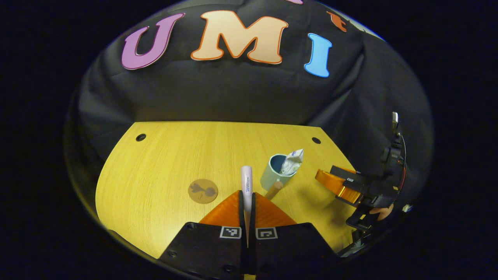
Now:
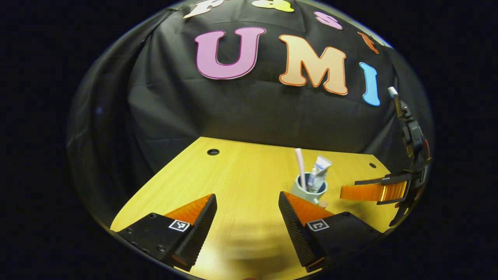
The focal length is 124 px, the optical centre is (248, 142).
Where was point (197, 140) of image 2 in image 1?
[131, 127]
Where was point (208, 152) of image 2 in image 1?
[137, 138]
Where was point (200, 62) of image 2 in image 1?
[123, 58]
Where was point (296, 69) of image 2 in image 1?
[212, 43]
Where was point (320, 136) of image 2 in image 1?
[248, 108]
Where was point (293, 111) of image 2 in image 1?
[211, 85]
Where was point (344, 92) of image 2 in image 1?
[277, 61]
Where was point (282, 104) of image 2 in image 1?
[198, 80]
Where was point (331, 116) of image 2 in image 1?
[259, 87]
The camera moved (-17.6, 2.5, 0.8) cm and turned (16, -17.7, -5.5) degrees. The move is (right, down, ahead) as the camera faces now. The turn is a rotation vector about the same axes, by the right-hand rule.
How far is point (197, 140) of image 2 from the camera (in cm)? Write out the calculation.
In image 1: (131, 127)
Lens distortion: too large to triangulate
Depth ≈ 55.4 cm
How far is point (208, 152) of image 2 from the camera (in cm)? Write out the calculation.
In image 1: (137, 138)
Lens distortion: too large to triangulate
Depth ≈ 47.1 cm
